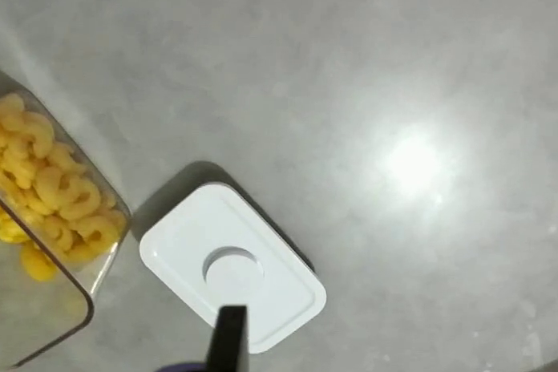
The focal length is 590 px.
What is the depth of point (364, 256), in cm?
55.5
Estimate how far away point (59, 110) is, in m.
0.485
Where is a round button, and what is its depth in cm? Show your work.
Location: (232, 271)
Endpoints: (204, 276), (263, 276)
Span in the image = 263 - 204 = 59 px
Physical span ~ 5.2 cm
Depth = focal length * physical span / span in the image = 590 * 5.2 / 59 = 52.0 cm
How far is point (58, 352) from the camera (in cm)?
59.7
